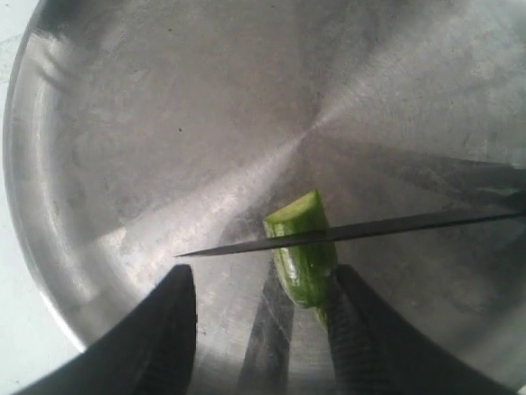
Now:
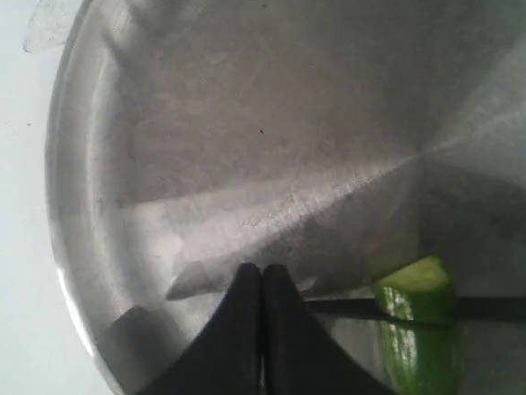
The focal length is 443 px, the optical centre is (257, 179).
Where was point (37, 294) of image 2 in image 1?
[12, 285]
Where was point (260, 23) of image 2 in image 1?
[169, 44]
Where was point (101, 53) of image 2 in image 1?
[40, 84]
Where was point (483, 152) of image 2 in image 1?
[356, 123]
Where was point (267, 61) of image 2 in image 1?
[178, 73]
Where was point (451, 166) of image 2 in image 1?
[332, 138]
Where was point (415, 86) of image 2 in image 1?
[297, 78]
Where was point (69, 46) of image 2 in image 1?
[14, 81]
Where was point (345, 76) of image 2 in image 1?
[242, 77]
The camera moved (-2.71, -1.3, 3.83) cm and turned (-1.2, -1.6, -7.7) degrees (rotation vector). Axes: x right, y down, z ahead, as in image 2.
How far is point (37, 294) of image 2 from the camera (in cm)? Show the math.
Same point in image 1: (12, 285)
Lens distortion: small
With the camera's turn undone = (12, 285) rotated by (1.2, 1.6, 7.7) degrees = (18, 241)
Disparity in y = 241 - 294 = -53 px
Pixels from centre = 241 - 179 = 62 px
Depth = (focal length * move down - pixels from centre * move ahead) / disparity = (443 * (-1.3) - 62 * 3.83) / (-53) = (-575.9 - 237.46) / (-53) = -813.36 / (-53) = 15.3 cm
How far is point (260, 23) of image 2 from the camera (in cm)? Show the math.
Same point in image 1: (169, 44)
Lens distortion: small
With the camera's turn undone = (169, 44) rotated by (1.2, 1.6, 7.7) degrees = (201, 25)
Disparity in x = 201 - 260 = -59 px
Pixels from centre = 201 - 257 = -56 px
Depth = (focal length * move right - pixels from centre * move ahead) / disparity = (443 * (-2.71) - (-56) * 3.83) / (-59) = (-1200.53 - (-214.48)) / (-59) = -986.05 / (-59) = 16.7 cm
